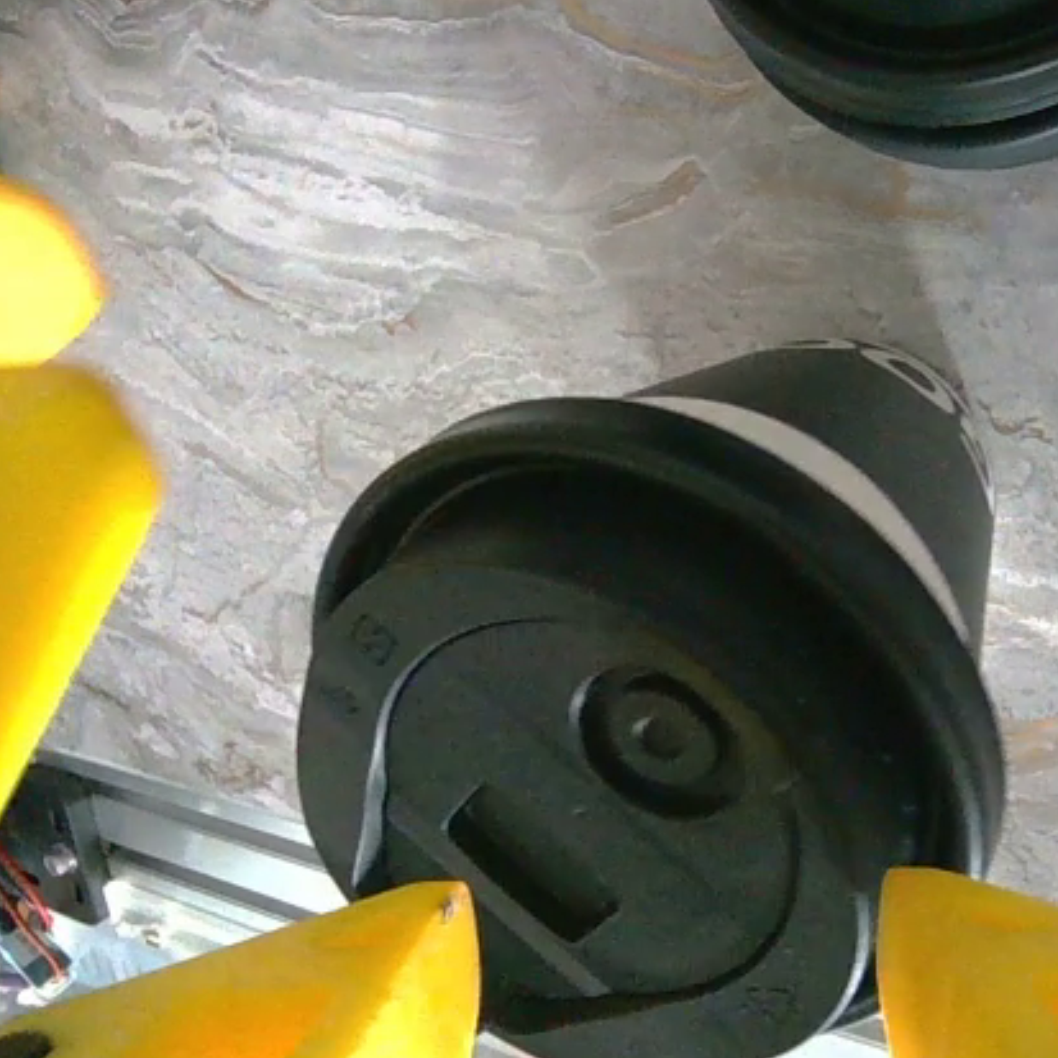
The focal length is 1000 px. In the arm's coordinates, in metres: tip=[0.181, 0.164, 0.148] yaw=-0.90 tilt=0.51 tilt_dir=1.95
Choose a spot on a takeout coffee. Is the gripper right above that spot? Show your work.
Takeout coffee: pixel (651, 723)
Spot straight below the gripper: (725, 862)
Gap right in the picture ≈ -0.009 m
Gap up in the picture ≈ 0.012 m
Picture right, in the arm's axes = (cos(yaw), sin(yaw)) = (cos(-0.90), sin(-0.90)) = (0.622, -0.783)
Picture up, in the arm's axes = (-sin(yaw), cos(yaw)) = (0.783, 0.622)
Move = gap right × picture right + gap up × picture up = -0.009 × (0.622, -0.783) + 0.012 × (0.783, 0.622) = (0.004, 0.015) m
Goal = tip + move = (0.181, 0.164) + (0.004, 0.015) = (0.185, 0.179) m
Distance to move = √(0.004² + 0.015²) = 0.016 m
Lined up (within 0.02 m)? 0.016 < 0.02, so yes
